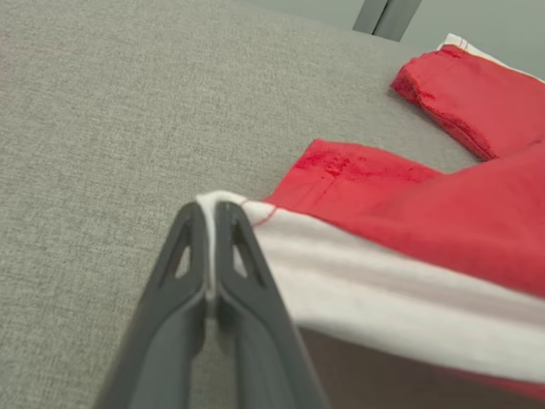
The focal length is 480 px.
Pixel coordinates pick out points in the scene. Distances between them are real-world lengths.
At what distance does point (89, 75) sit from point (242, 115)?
0.264 feet

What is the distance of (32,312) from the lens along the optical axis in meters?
0.14

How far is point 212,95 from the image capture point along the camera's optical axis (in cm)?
24.5

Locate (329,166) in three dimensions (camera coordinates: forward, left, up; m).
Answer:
(0.214, -0.024, 0.017)

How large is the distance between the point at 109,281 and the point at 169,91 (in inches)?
4.66

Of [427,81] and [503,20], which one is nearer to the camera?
[427,81]

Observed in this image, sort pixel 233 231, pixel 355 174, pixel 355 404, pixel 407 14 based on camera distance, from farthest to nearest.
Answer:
pixel 407 14
pixel 355 174
pixel 355 404
pixel 233 231

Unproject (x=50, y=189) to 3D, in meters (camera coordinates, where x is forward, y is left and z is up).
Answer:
(0.170, 0.085, 0.006)

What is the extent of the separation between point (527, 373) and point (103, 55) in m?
0.23

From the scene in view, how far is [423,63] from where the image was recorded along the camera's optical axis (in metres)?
0.32

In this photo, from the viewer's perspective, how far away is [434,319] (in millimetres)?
108

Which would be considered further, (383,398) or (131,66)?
(131,66)

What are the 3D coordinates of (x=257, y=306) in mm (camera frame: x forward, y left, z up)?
(75, 3, -16)

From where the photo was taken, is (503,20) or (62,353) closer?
(62,353)

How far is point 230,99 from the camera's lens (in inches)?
9.77

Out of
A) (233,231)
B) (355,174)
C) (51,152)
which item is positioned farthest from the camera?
(355,174)

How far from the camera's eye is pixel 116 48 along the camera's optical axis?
25.2 cm

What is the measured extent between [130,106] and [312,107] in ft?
0.33

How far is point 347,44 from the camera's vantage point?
1.171 feet

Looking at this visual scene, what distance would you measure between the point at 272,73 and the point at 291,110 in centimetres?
3.9

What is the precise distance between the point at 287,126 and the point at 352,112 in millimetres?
49

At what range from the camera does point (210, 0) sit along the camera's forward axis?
35.2 cm

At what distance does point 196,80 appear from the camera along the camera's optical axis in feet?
0.82
